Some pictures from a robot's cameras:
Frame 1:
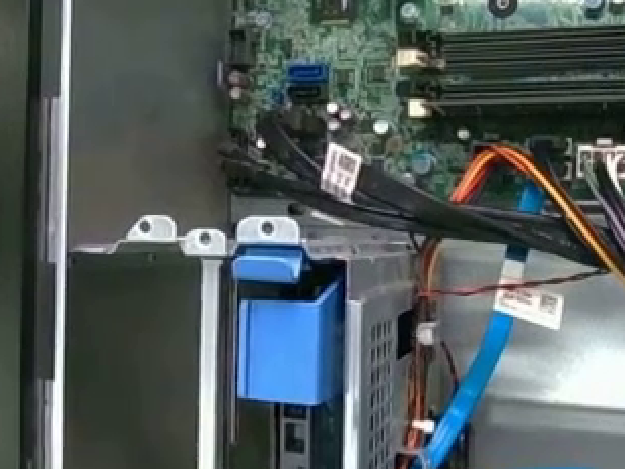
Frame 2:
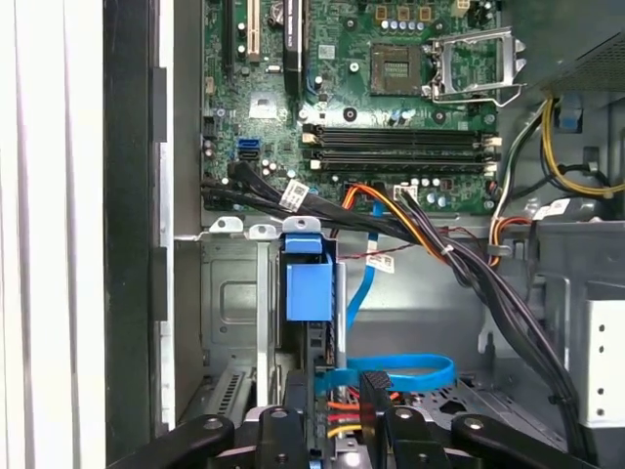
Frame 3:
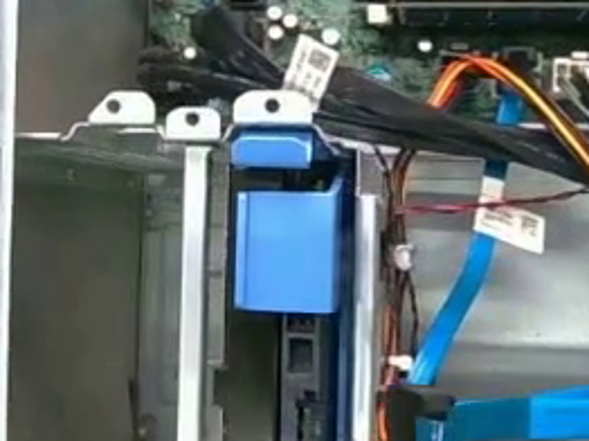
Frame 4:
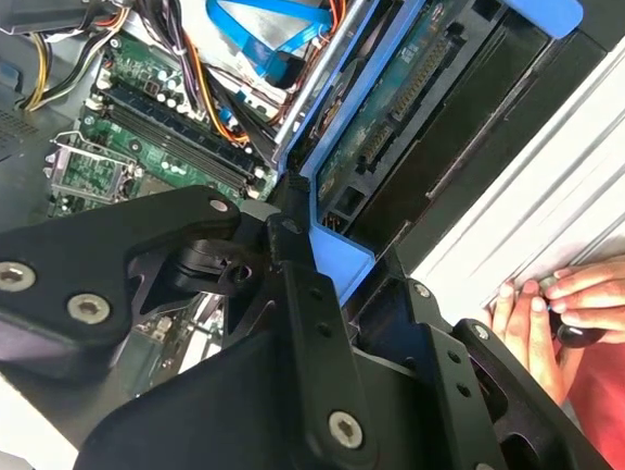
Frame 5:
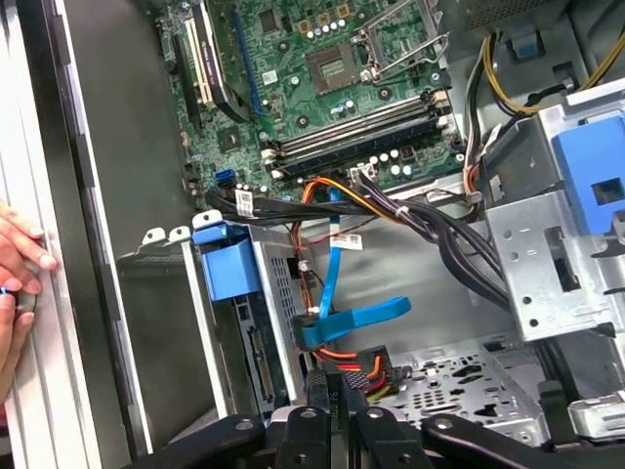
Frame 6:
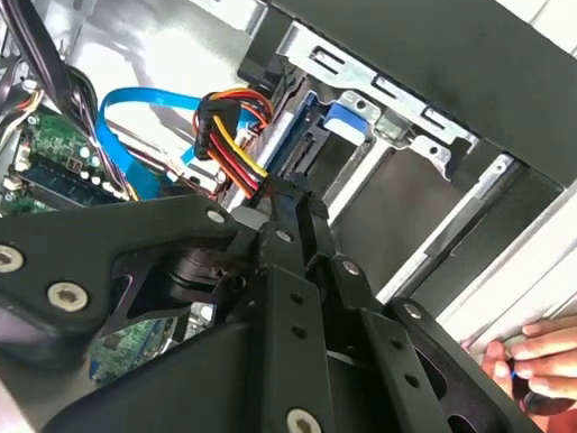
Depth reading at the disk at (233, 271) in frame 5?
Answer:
~0.207 metres
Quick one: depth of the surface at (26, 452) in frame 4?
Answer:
~0.063 metres
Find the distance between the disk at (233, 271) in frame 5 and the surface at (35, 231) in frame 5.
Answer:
~0.343 metres
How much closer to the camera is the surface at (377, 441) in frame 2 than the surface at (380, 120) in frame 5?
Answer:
0.214 metres
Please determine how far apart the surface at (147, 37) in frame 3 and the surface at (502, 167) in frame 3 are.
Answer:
~0.147 metres
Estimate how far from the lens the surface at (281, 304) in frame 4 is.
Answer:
~0.089 metres
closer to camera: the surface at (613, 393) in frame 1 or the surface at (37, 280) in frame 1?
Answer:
the surface at (37, 280) in frame 1
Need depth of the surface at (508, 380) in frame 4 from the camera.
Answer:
~0.108 metres
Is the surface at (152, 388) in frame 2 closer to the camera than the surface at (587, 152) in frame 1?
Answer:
yes
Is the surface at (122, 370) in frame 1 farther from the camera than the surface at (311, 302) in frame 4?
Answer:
yes
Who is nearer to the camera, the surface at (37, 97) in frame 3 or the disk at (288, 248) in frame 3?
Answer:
the disk at (288, 248) in frame 3
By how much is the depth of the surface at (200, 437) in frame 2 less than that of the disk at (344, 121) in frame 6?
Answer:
0.076 metres
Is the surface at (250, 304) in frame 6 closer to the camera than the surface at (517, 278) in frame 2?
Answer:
yes
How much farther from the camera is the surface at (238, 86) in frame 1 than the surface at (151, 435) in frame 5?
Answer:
0.150 metres
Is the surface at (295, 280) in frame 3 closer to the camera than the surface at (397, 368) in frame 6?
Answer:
no
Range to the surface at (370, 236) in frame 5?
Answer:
~0.350 metres
